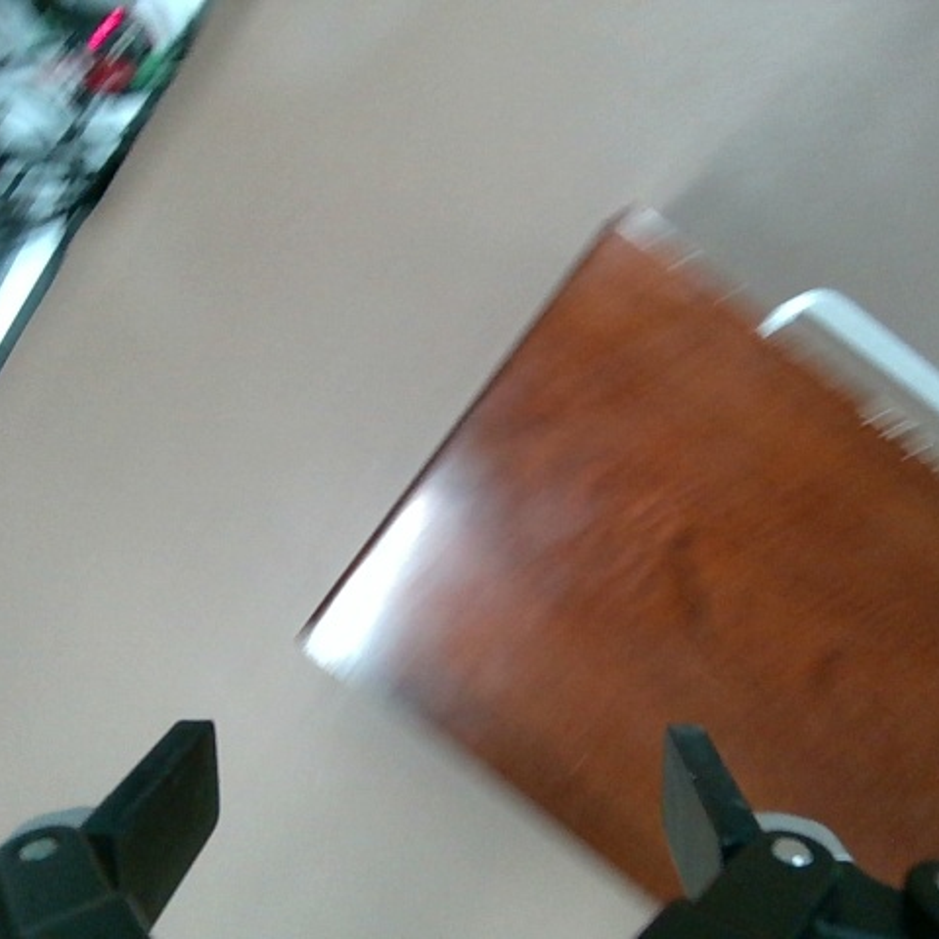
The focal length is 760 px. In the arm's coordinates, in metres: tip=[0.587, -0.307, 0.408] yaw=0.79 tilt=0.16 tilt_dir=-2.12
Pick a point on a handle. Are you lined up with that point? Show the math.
Handle: pixel (922, 394)
Where the gripper would land: (532, 554)
Offset right in the image ≈ 0.192 m
Offset up in the image ≈ 0.073 m
Image right, in the arm's axes = (cos(yaw), sin(yaw)) = (cos(0.79), sin(0.79)) = (0.704, 0.710)
Image up, in the arm's axes = (-sin(yaw), cos(yaw)) = (-0.710, 0.704)
Move = offset right × image right + offset up × image up = 0.192 × (0.704, 0.710) + 0.073 × (-0.710, 0.704) = (0.083, 0.188) m
New position = tip + move = (0.587, -0.307) + (0.083, 0.188) = (0.670, -0.119) m
Length of the move = √(0.083² + 0.188²) = 0.206 m
Lined up (within 0.02 m)? 0.206 ≥ 0.02, so no
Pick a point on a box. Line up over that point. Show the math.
Box: pixel (716, 605)
Where the gripper would land: (532, 554)
Offset right in the image ≈ 0.086 m
Offset up in the image ≈ -0.023 m
Image right, in the arm's axes = (cos(yaw), sin(yaw)) = (cos(0.79), sin(0.79)) = (0.704, 0.710)
Image up, in the arm's axes = (-sin(yaw), cos(yaw)) = (-0.710, 0.704)
Move = offset right × image right + offset up × image up = 0.086 × (0.704, 0.710) + (-0.023) × (-0.710, 0.704) = (0.077, 0.045) m
New position = tip + move = (0.587, -0.307) + (0.077, 0.045) = (0.664, -0.262) m
Length of the move = √(0.077² + 0.045²) = 0.089 m
Lined up already (within 0.02 m)? 0.089 ≥ 0.02, so no
